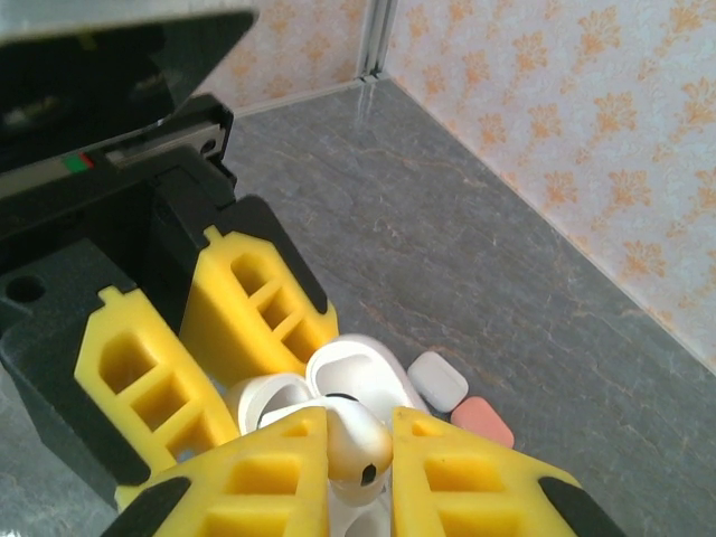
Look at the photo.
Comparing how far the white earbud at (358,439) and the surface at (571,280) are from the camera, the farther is the surface at (571,280).
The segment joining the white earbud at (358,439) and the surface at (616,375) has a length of 512 millimeters.
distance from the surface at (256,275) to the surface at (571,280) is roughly 543 millimeters
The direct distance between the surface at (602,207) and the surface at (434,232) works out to 228 millimeters.
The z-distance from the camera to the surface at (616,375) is 495 millimeters.
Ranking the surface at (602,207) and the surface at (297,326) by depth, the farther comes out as the surface at (602,207).
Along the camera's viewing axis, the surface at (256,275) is 120 millimeters out.
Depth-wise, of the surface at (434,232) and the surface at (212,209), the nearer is the surface at (212,209).
